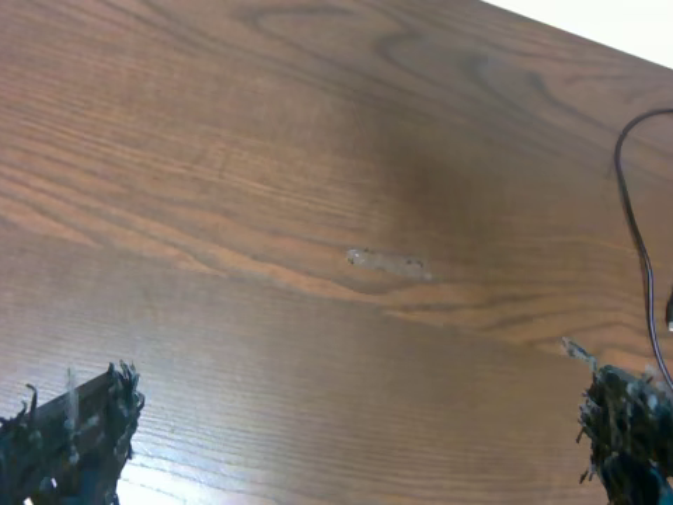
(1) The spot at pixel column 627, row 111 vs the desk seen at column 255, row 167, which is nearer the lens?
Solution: The desk seen at column 255, row 167
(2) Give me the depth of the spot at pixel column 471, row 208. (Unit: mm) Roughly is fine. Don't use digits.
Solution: Four hundred forty-two millimetres
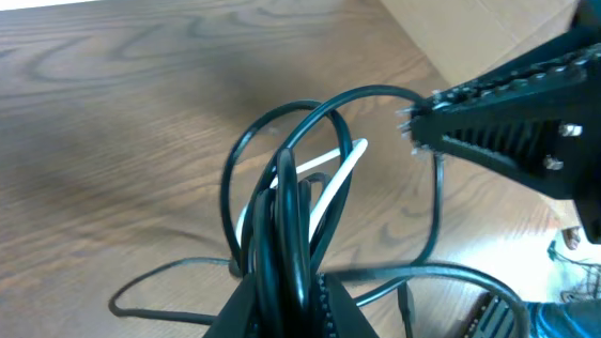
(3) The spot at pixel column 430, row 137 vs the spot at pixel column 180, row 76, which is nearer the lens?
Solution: The spot at pixel column 430, row 137
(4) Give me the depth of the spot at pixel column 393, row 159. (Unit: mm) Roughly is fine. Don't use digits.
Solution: Six hundred fifty-four millimetres
